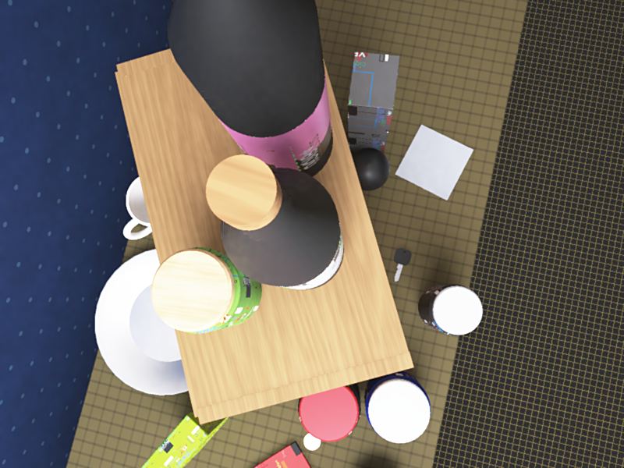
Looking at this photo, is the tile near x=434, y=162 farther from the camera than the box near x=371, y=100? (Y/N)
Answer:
Y
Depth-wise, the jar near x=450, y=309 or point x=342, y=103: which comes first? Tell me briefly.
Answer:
The nearer one is the jar near x=450, y=309.
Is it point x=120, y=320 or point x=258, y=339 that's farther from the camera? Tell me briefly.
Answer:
Point x=120, y=320 is the farther one.
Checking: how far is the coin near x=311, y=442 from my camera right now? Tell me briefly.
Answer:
It's roughly 0.801 metres from the lens.
